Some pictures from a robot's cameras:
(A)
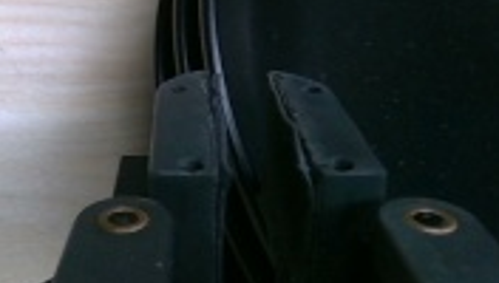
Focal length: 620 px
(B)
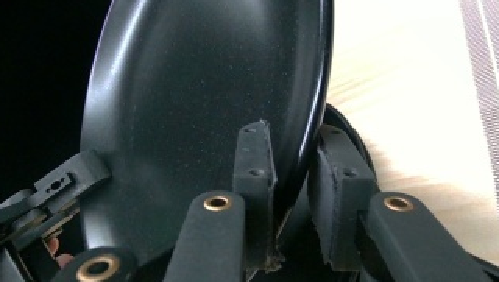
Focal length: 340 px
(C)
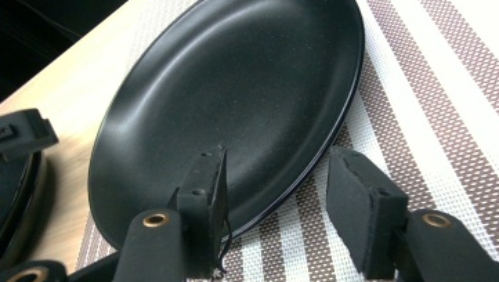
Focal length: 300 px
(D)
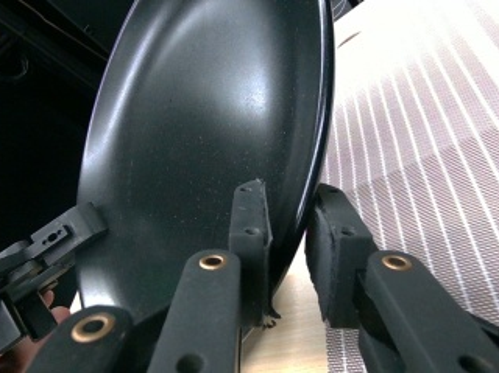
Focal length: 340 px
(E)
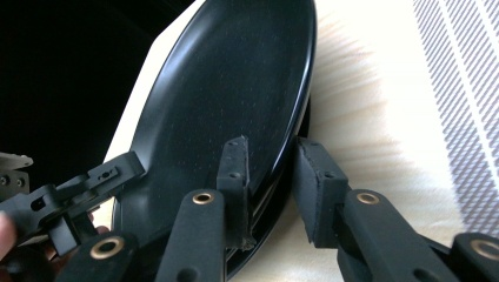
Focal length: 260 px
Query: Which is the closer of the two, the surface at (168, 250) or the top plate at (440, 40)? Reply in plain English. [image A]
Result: From the camera's viewpoint, the closer of the surface at (168, 250) and the top plate at (440, 40) is the surface at (168, 250).
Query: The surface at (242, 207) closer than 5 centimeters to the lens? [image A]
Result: no
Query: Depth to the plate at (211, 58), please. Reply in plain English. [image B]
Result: The estimated depth of the plate at (211, 58) from the camera is 18.3 centimeters.
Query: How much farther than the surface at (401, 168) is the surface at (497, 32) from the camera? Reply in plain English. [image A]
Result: Compared with the surface at (401, 168), the surface at (497, 32) is farther from the lens by 4.7 centimeters.
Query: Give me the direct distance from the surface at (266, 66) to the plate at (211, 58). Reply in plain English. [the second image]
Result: The distance from the surface at (266, 66) to the plate at (211, 58) is 5.3 centimeters.
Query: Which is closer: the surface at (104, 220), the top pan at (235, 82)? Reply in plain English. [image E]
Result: Of the top pan at (235, 82) and the surface at (104, 220), the one nearer the lens is the top pan at (235, 82).
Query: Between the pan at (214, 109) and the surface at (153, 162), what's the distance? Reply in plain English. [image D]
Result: Measured point to point, the pan at (214, 109) and the surface at (153, 162) are 6.2 centimeters apart.
